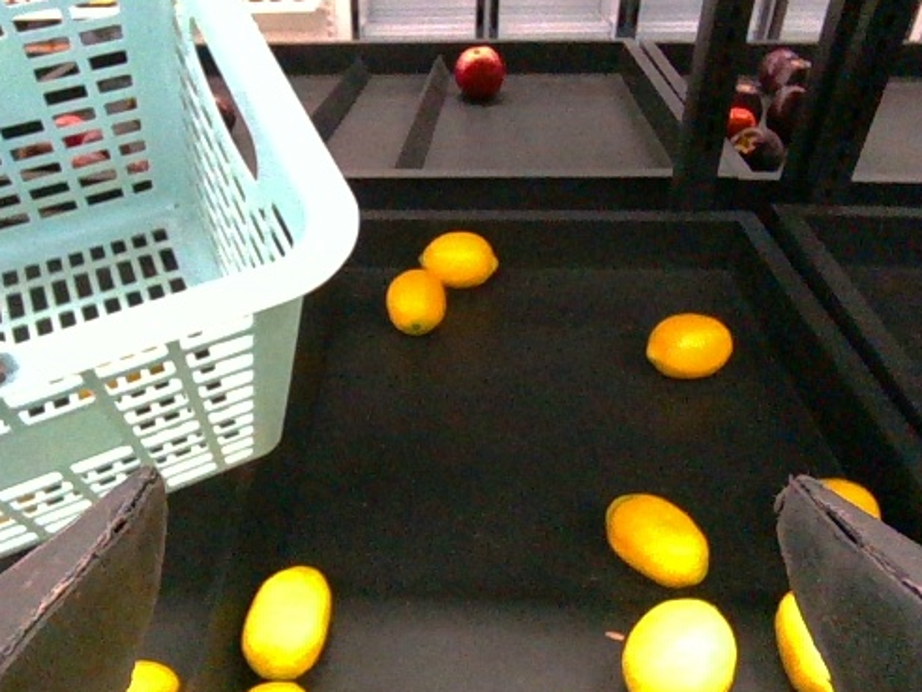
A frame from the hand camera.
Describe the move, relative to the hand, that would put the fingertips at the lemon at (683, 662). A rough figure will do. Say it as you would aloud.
right sixteen centimetres, then down thirty-four centimetres, then forward twenty-two centimetres
